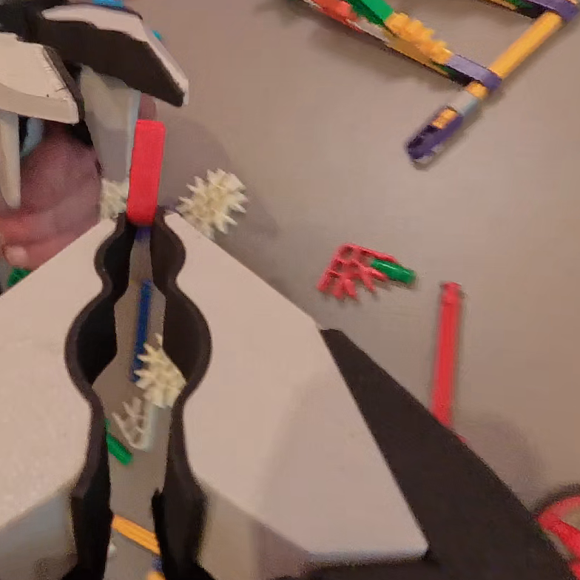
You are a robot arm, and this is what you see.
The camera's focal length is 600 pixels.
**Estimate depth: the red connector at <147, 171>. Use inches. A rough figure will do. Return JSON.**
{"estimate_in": 5}

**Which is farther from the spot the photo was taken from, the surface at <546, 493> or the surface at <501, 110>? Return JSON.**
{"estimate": "surface at <501, 110>"}

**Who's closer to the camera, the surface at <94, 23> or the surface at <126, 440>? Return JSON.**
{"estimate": "surface at <94, 23>"}

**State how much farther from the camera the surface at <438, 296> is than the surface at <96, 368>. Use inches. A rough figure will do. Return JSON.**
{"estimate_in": 6}

